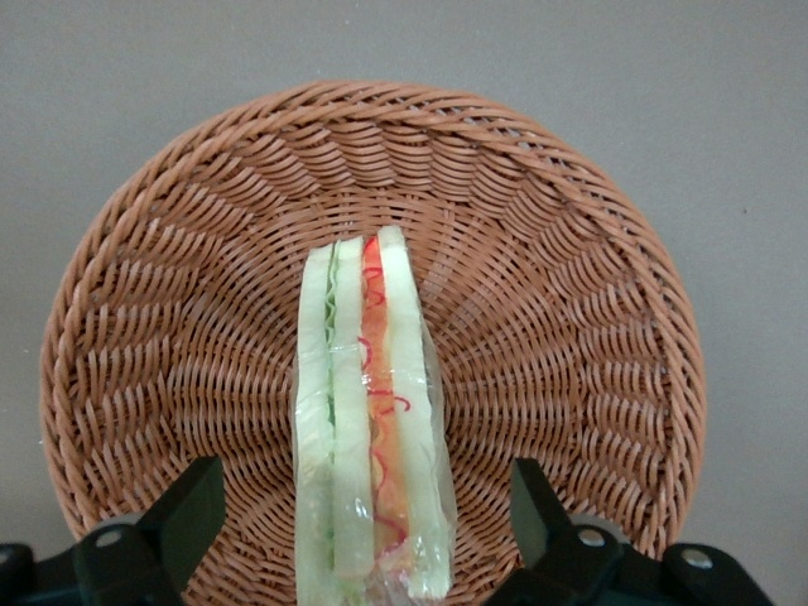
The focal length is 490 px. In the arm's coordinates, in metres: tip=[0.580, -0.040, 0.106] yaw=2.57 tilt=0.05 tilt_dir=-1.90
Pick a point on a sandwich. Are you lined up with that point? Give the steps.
Sandwich: at (370, 431)
Where the gripper would land: (371, 466)
Offset right in the picture ~ 0.000 m
Offset up in the picture ~ 0.011 m
Picture right, in the arm's axes = (cos(yaw), sin(yaw)) = (cos(2.57), sin(2.57)) = (-0.841, 0.541)
Picture up, in the arm's axes = (-sin(yaw), cos(yaw)) = (-0.541, -0.841)
Move = offset right * picture right + offset up * picture up = 0.000 * (-0.841, 0.541) + 0.011 * (-0.541, -0.841) = (-0.006, -0.009) m
New position = tip + move = (0.580, -0.040) + (-0.006, -0.009) = (0.574, -0.049) m
Distance to move = sqrt((-0.006)**2 + (-0.009)**2) = 0.011 m
Lined up (within 0.02 m)? 0.011 < 0.02, so yes
